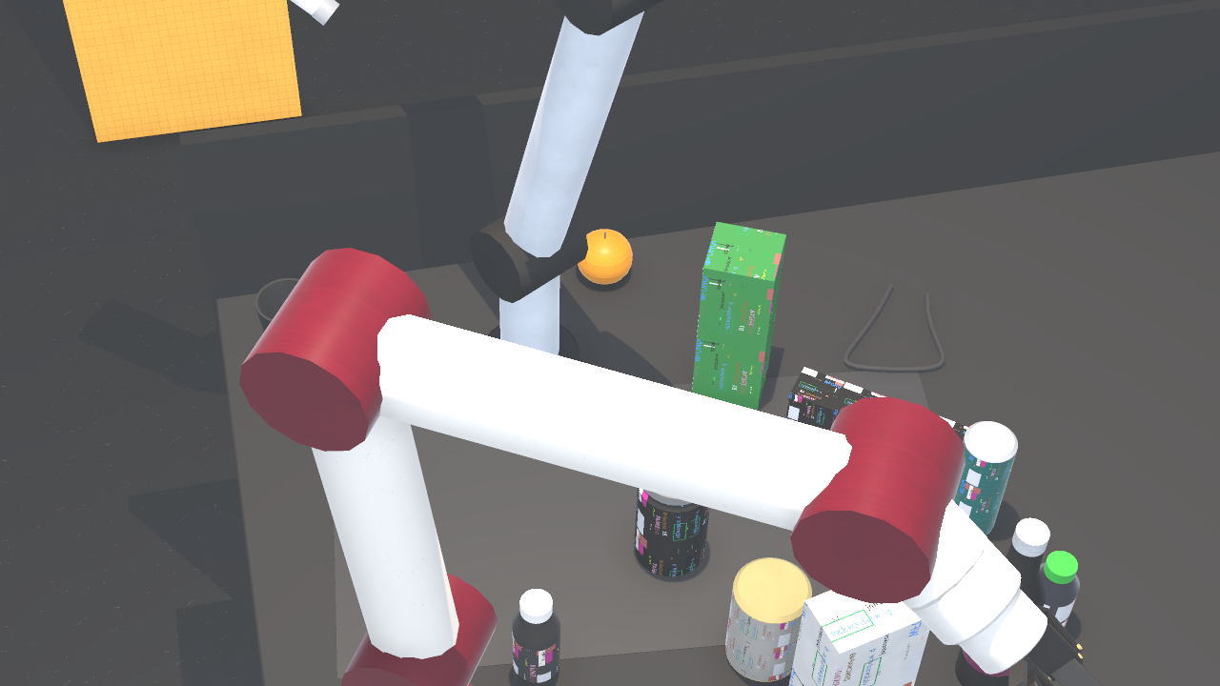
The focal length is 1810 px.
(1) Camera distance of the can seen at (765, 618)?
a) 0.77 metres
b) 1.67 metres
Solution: b) 1.67 metres
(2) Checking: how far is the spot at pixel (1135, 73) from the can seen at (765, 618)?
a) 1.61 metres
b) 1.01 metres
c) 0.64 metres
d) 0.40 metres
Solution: b) 1.01 metres
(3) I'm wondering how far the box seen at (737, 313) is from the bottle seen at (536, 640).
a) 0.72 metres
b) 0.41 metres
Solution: b) 0.41 metres
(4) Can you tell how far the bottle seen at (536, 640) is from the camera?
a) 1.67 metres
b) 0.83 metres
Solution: a) 1.67 metres
